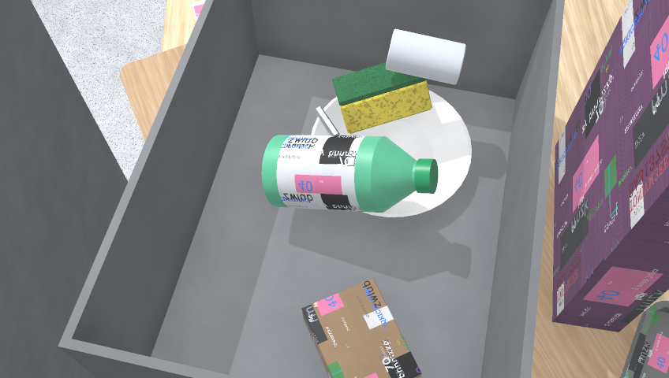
i need the depth for the cylinder at pixel (x=425, y=57)
Report lengths in mm. Roughly is fine. Answer: 624
What is the distance between the camera and pixel (x=581, y=287) (mm)? Roughly is fine. Answer: 557
If I'm looking through this camera, how far away is the sponge at pixel (x=379, y=97) (mm)? Roughly is fine. Answer: 659
How far would I have to move to get from the sponge at pixel (x=379, y=97) to the bottle at pixel (x=342, y=172) in a straight line (mm)? Roughly is fine. Answer: 105
How far from the camera would you say the bottle at pixel (x=342, y=172) is (mm)? Roughly is fine. Answer: 593
Relative to the camera, is pixel (x=524, y=5) nearer than pixel (x=566, y=37)? Answer: yes
Is it pixel (x=312, y=298) or pixel (x=503, y=114) that's closer to the camera? Answer: pixel (x=312, y=298)
Please compare pixel (x=470, y=22) and pixel (x=639, y=22) and say which is nearer to the camera. Answer: pixel (x=639, y=22)
